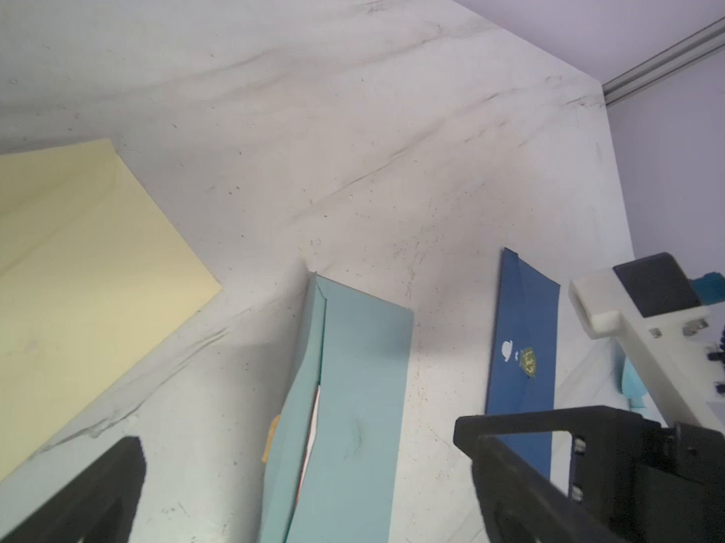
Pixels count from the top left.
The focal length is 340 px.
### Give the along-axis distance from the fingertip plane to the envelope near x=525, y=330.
24.8 centimeters.

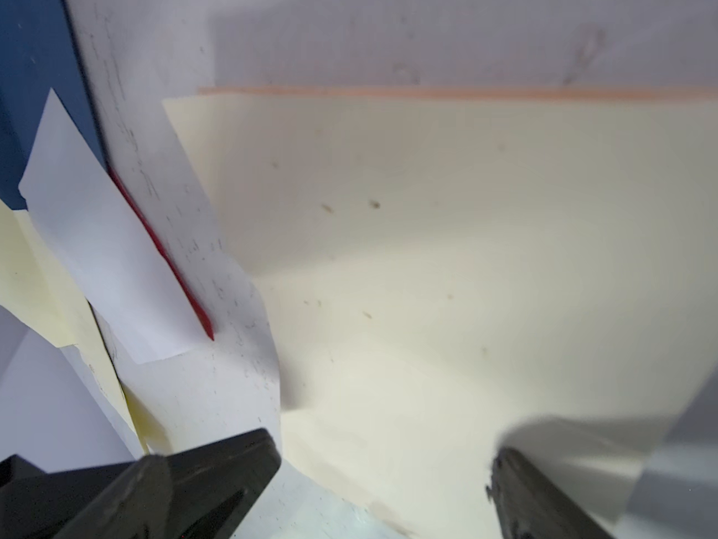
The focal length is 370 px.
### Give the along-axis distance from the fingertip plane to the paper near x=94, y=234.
13.6 centimeters.

